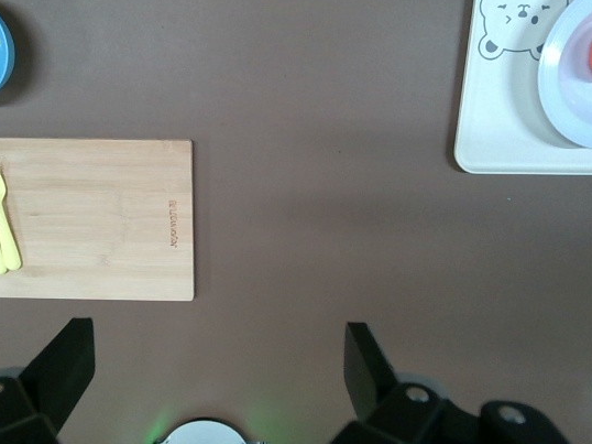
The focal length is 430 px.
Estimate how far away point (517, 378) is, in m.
0.681
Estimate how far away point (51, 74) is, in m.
0.564
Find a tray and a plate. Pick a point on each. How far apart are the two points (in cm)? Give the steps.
Tray: at (505, 136), depth: about 58.7 cm
Plate: at (567, 77), depth: about 57.1 cm
Difference in the image plane: about 10.7 cm
Depth difference = 58.7 - 57.1 = 1.6 cm
Straight-line distance = sqrt(difference in the image plane^2 + depth difference^2) = sqrt(10.7^2 + 1.6^2) = 10.8 cm
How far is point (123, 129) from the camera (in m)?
0.583
